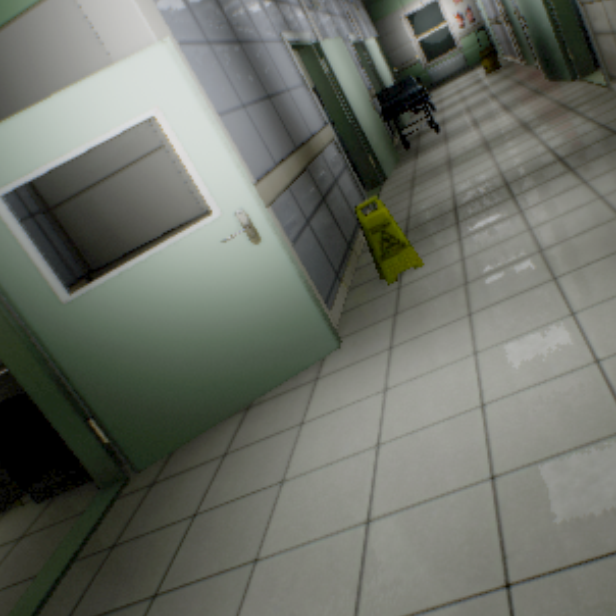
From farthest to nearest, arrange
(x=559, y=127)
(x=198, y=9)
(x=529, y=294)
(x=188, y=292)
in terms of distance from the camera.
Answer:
1. (x=559, y=127)
2. (x=198, y=9)
3. (x=188, y=292)
4. (x=529, y=294)

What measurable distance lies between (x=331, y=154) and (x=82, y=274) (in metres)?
3.34

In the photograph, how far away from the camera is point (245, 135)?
184 inches

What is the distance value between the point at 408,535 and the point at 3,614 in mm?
2273

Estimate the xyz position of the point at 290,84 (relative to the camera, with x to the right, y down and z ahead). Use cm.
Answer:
(-14, -222, 658)

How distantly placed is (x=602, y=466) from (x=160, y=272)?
8.69 ft

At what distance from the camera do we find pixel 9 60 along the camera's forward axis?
4076 mm

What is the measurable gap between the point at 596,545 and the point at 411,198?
5.88 m

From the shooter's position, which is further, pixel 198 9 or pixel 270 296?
pixel 198 9

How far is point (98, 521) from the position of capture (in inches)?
146

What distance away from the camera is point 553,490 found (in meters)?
2.04

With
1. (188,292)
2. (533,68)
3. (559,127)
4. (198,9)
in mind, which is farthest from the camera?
(533,68)

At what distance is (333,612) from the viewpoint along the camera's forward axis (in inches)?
82.6

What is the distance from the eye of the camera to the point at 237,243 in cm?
390

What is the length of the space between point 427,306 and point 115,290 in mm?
1859

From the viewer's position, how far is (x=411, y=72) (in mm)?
20423

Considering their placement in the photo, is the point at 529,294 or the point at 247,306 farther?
the point at 247,306

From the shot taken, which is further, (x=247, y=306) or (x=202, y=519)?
(x=247, y=306)

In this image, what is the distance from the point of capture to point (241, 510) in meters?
3.01

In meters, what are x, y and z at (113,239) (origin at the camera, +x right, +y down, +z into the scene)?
(-1.25, -0.44, 4.40)

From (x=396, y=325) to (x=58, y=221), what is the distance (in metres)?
2.30

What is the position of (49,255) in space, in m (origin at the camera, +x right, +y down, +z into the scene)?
(-1.61, -0.33, 4.30)

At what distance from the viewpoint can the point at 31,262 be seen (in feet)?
12.1
